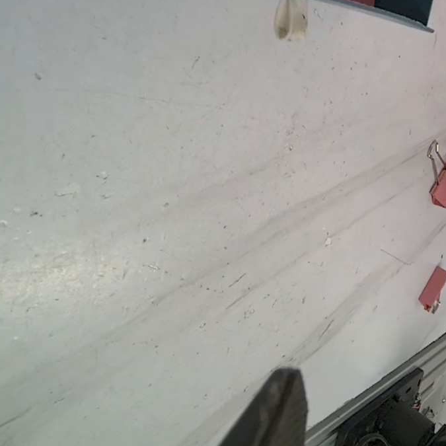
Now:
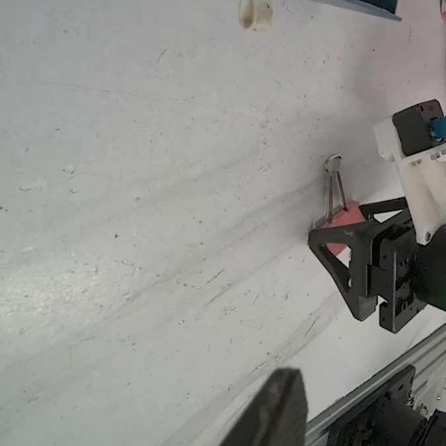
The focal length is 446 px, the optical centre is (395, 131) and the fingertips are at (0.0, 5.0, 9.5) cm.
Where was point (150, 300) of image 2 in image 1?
[174, 303]
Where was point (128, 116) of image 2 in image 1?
[161, 122]
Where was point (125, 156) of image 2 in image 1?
[156, 162]
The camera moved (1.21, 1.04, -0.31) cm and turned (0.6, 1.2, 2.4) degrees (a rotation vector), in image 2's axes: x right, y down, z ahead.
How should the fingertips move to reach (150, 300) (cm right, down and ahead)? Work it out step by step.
Same point in image 1: (174, 303)
Lens distortion: small
Without the rotation = (174, 303) rotated by (-0.6, -1.2, -2.4) degrees = (169, 320)
Disparity in y = 320 - 300 = 20 px
Pixels from centre = 320 - 131 = 189 px
Depth = (focal length × move down - pixels from centre × move ahead) / disparity = (446 × 1.04 - 189 × (-0.31)) / 20 = (463.84 - (-58.59)) / 20 = 522.43 / 20 = 26.1 cm
Right of the camera ≈ -14.4 cm
Down from the camera ≈ 9.3 cm
From the fingertips = (right, down, depth) - fingertips = (-14.4, 9.3, 26.1) - (0.0, 5.0, 9.5) = (-14.4, 4.3, 16.6) cm
Between the fingers? no
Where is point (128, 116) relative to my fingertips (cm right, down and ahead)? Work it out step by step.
Same point in image 1: (161, 122)
Lens distortion: small
Without the rotation = (161, 122) rotated by (-0.6, -1.2, -2.4) degrees = (149, 137)
Disparity in x = 149 - 128 = 21 px
Pixels from centre = 149 - 395 = -246 px
Depth = (focal length × move right - pixels from centre × move ahead) / disparity = (446 × 1.21 - (-246) × (-0.31)) / 21 = (539.66 - 76.26) / 21 = 463.4 / 21 = 22.1 cm
Right of the camera = (x - centre x) × depth / focal length = (128 - 395) × 22.1 / 446 = -13.2 cm
Down from the camera = (y - centre y) × depth / focal length = (116 - 131) × 22.1 / 446 = -0.7 cm
From the fingertips = (right, down, depth) - fingertips = (-13.2, -0.7, 22.1) - (0.0, 5.0, 9.5) = (-13.2, -5.7, 12.6) cm
Between the fingers? no
